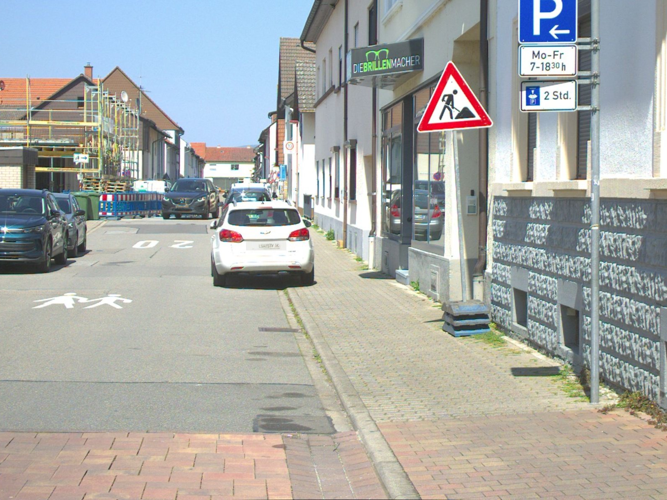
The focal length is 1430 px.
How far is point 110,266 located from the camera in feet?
98.4

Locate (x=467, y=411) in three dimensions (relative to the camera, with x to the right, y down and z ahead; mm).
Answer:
(982, 1172, 10449)

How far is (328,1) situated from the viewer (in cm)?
4320

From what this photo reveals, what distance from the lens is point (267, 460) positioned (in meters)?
8.81

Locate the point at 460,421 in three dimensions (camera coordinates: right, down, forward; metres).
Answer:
(0.90, 1.20, 10.13)

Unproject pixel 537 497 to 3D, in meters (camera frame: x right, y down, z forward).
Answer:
(1.07, 1.28, 7.45)

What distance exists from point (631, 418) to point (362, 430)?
6.12ft

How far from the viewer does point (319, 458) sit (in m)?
9.09

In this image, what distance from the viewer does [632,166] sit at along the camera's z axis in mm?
10586

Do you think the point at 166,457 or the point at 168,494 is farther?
the point at 166,457

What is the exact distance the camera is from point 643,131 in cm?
1036

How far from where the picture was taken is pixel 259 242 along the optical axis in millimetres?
24517

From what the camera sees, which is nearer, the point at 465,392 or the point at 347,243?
the point at 465,392

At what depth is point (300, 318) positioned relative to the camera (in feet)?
62.9

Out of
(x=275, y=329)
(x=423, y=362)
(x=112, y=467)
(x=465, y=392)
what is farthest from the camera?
(x=275, y=329)

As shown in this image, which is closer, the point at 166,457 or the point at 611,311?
the point at 166,457

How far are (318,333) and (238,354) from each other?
248 centimetres

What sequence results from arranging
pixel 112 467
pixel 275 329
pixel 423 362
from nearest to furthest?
pixel 112 467
pixel 423 362
pixel 275 329

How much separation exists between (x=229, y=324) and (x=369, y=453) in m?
9.08

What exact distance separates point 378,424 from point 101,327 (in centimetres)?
750

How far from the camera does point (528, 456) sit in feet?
28.2

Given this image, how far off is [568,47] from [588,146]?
99.0 inches

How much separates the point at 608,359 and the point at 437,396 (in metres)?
1.59
